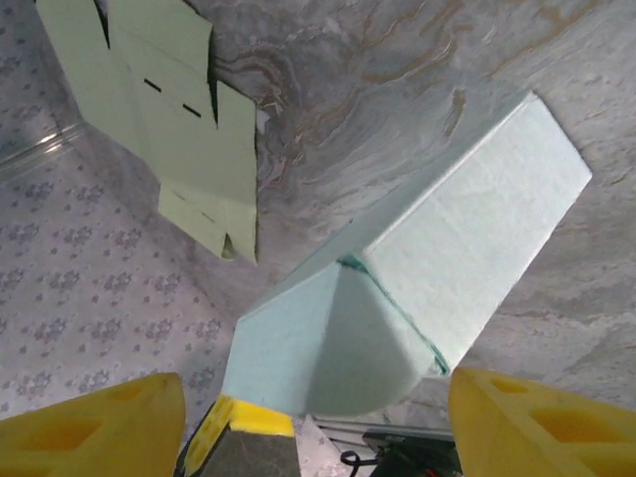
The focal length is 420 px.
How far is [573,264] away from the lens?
0.186 metres

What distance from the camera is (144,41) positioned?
12.07 inches

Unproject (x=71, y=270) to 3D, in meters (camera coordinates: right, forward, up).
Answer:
(-0.444, 0.740, -0.057)

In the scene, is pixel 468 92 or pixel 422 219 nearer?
pixel 422 219

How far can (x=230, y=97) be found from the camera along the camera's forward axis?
290 mm

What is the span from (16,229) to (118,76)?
0.502 metres

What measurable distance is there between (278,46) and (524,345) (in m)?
0.220

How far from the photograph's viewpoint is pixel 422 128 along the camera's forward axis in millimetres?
197

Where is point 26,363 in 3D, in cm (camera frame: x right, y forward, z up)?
(-47.5, 66.9, -20.3)

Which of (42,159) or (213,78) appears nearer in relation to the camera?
(213,78)

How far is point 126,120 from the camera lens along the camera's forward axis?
0.442 metres

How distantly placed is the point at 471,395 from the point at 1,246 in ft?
2.835

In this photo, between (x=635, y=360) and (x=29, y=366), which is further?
(x=29, y=366)

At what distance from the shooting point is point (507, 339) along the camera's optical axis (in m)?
0.248

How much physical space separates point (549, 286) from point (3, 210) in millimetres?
870

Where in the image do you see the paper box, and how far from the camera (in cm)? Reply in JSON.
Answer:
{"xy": [418, 265], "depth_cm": 11.0}

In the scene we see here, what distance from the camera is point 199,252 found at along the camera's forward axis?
610mm

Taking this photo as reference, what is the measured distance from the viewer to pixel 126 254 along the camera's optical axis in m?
0.780
